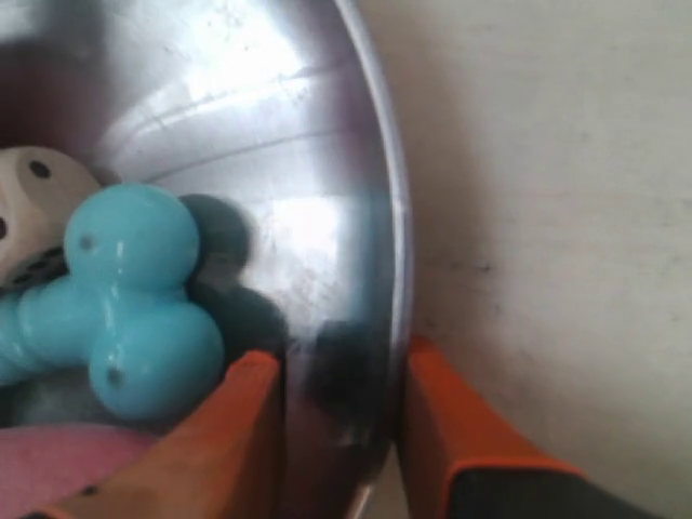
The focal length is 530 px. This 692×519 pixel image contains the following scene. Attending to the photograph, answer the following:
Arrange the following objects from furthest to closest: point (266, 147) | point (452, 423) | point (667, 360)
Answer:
point (266, 147)
point (667, 360)
point (452, 423)

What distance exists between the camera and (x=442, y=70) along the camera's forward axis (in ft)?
0.408

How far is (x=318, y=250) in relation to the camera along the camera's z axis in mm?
123

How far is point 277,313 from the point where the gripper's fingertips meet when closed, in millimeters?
22

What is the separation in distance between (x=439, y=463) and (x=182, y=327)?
0.207 ft

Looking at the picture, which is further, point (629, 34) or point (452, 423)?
point (629, 34)

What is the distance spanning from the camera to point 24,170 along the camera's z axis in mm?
126

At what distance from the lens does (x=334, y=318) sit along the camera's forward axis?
0.120 meters

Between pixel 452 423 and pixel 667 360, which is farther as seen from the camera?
pixel 667 360

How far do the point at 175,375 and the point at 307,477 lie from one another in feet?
0.121

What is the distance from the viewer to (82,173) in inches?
5.48

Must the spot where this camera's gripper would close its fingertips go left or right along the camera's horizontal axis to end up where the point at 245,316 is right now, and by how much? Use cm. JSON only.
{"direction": "left", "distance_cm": 2.3}

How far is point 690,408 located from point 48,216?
0.143 meters

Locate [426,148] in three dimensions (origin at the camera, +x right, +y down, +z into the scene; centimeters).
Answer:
(1.9, -2.1, 12.6)

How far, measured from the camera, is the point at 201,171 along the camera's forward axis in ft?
0.440

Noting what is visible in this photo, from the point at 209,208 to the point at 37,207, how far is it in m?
0.038

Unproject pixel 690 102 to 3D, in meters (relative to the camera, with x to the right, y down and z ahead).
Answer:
(0.068, -0.027, 0.106)

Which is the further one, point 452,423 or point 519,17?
point 519,17

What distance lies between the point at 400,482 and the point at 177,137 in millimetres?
100

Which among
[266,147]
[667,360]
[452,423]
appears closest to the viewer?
[452,423]

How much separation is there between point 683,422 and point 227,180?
11.2cm

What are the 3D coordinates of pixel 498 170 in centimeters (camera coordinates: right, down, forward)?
(3.5, -1.5, 12.0)

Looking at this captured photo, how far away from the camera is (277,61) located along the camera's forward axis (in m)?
0.125

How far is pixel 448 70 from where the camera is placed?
0.124 meters

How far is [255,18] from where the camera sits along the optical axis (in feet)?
0.413

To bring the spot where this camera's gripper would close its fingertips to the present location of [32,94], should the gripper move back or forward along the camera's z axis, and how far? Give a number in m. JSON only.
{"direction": "forward", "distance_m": 0.024}

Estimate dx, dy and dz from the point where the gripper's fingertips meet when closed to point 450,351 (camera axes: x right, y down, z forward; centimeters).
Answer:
(2.5, -0.6, 0.3)
